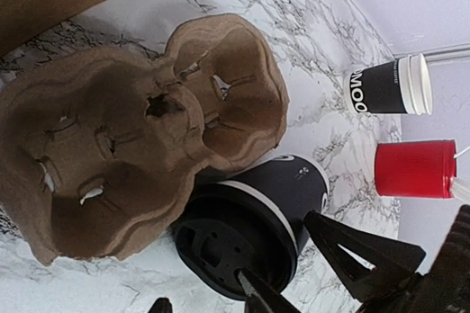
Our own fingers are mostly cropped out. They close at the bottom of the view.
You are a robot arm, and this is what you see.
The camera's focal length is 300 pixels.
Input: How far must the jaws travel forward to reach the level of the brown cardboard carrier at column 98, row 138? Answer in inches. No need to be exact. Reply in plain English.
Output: To be level with the brown cardboard carrier at column 98, row 138, the gripper must still advance 4 inches.
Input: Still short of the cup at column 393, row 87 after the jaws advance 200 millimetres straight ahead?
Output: yes
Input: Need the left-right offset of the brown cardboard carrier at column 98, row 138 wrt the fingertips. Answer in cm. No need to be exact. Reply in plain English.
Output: Compared with the fingertips, the brown cardboard carrier at column 98, row 138 sits off to the side by 7 centimetres to the left.
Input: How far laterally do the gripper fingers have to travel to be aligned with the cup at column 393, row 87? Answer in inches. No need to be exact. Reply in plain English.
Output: The left/right gap between the gripper fingers and the cup at column 393, row 87 measures 10 inches to the right.
